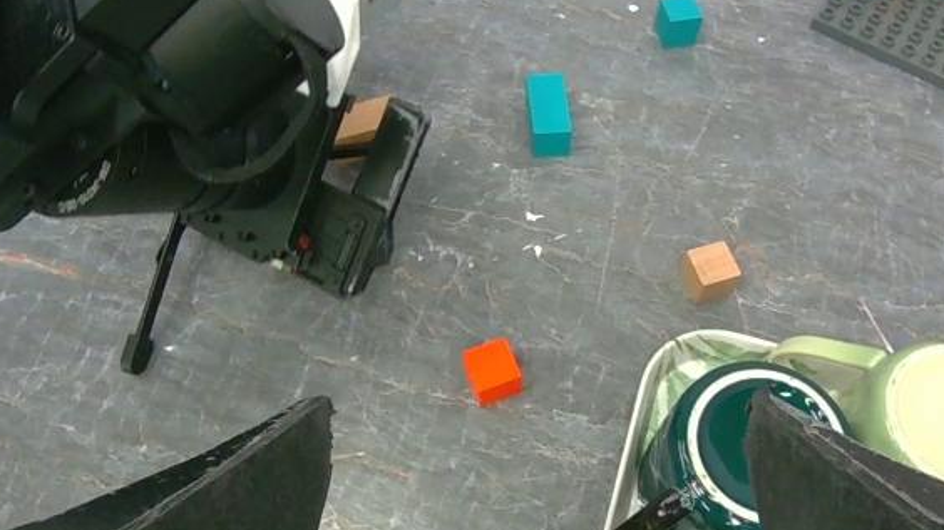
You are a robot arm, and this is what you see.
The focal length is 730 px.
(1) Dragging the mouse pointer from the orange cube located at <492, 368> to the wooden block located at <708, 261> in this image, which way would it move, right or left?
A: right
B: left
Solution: A
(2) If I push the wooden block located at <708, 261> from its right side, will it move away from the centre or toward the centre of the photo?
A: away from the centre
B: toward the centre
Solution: B
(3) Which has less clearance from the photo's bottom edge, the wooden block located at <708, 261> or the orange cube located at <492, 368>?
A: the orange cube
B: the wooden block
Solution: A
